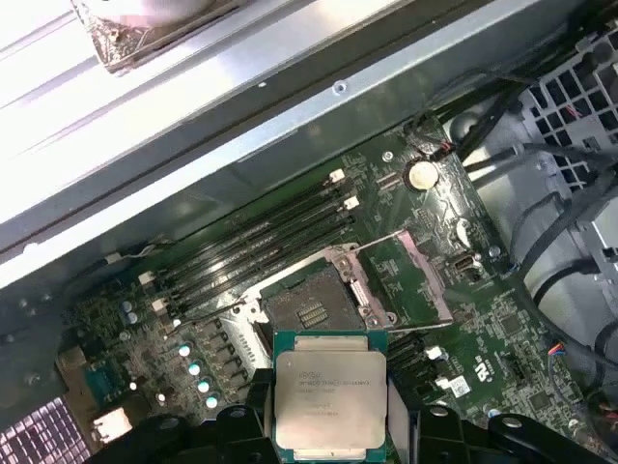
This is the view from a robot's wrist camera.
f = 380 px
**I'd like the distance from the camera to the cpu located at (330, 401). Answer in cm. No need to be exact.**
15 centimeters

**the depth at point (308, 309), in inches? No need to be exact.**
11 inches

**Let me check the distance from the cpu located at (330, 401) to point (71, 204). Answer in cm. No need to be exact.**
12 centimeters

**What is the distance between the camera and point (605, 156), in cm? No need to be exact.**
23 centimeters

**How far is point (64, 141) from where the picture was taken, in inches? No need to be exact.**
12 inches

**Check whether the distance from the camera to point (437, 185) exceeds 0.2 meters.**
Yes

